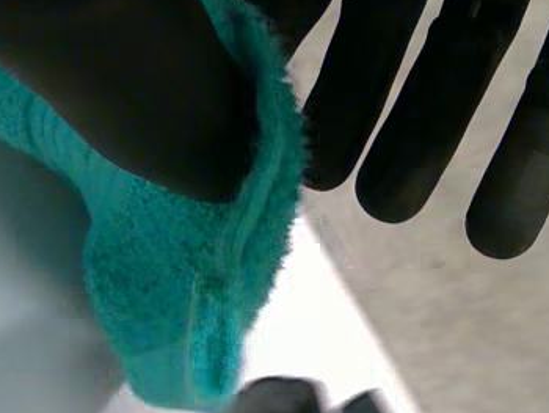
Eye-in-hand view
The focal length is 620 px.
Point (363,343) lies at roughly 25.9 inches from the camera.
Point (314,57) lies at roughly 26.9 inches from the camera.
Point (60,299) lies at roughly 14.1 inches from the camera.
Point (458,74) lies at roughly 5.1 inches from the camera.
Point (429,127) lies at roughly 5.2 inches from the camera.
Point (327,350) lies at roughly 22.8 inches from the camera.
